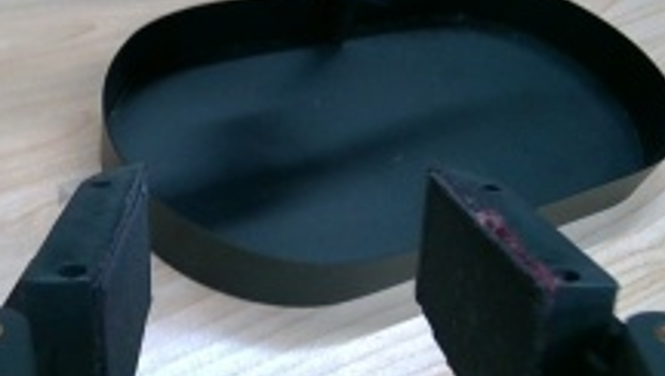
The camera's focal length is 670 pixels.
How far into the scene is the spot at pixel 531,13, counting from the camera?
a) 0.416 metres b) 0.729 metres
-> a) 0.416 metres
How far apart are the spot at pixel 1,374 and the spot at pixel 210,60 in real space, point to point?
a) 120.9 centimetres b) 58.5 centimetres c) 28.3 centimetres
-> c) 28.3 centimetres
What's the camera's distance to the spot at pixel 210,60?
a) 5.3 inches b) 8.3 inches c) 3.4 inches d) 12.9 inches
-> d) 12.9 inches
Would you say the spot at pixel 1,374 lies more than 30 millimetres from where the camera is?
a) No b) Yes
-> b) Yes
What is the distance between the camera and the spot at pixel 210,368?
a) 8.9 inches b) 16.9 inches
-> a) 8.9 inches
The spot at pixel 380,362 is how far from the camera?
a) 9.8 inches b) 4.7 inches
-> a) 9.8 inches
